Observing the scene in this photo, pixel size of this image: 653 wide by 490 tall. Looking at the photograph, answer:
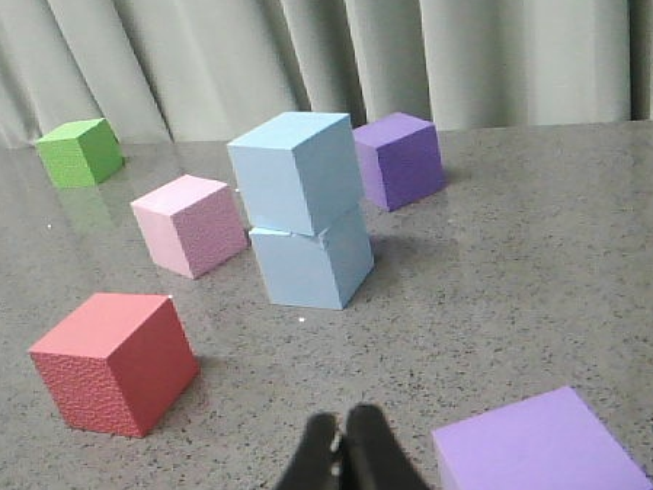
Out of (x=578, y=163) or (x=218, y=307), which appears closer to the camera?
(x=218, y=307)

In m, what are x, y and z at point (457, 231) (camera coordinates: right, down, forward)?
(0.102, -0.010, 0.555)

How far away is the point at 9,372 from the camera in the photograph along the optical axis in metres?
0.524

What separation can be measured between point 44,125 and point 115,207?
34.4 centimetres

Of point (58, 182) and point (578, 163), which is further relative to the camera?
point (58, 182)

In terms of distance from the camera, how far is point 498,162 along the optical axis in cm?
65.0

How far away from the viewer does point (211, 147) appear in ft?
2.850

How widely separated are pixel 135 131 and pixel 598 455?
81.1 centimetres

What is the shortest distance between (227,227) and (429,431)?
0.936ft

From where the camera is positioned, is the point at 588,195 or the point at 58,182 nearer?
the point at 588,195

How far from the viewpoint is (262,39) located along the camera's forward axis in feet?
2.688

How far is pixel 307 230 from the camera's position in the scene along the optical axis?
470mm

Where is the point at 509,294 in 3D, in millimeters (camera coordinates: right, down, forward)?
(120, 32, 467)

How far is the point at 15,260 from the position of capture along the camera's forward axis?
27.75 inches

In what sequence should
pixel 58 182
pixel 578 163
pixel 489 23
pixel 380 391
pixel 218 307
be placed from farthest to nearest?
pixel 58 182 → pixel 489 23 → pixel 578 163 → pixel 218 307 → pixel 380 391

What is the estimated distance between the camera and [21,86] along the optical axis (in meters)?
1.048

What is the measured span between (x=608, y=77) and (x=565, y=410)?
477mm

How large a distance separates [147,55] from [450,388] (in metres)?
0.669

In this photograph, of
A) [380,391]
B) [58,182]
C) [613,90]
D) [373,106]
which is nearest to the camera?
[380,391]

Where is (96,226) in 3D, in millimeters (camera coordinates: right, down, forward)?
(-234, -19, 736)

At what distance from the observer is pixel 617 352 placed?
0.395 metres

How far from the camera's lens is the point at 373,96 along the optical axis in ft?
2.632

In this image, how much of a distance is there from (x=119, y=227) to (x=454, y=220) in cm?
34.1
